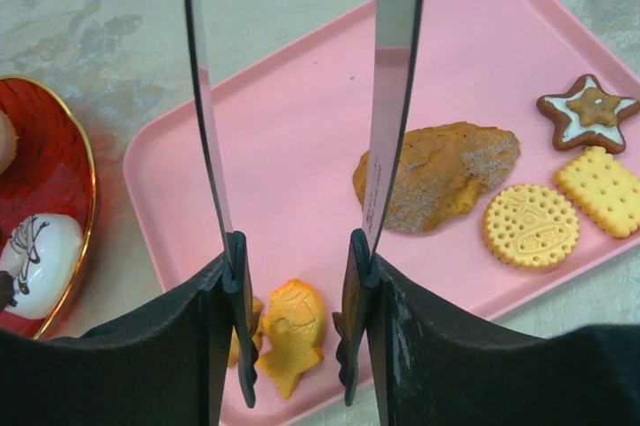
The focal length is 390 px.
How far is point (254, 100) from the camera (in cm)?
28.0
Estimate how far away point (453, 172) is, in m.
0.216
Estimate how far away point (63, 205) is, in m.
0.286
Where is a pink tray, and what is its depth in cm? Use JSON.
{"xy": [507, 49], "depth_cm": 25.1}
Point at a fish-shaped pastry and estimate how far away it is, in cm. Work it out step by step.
Location: (294, 321)
Opposite edges: (284, 398), (301, 281)
Span in pixels = √((301 - 284)² + (398 - 281)²) = 118 px
Real span ≈ 6.4 cm
Distance = focal length · real span / span in pixels = 390 · 6.4 / 118 = 21.2 cm
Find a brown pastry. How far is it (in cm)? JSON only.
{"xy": [460, 155], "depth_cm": 21.8}
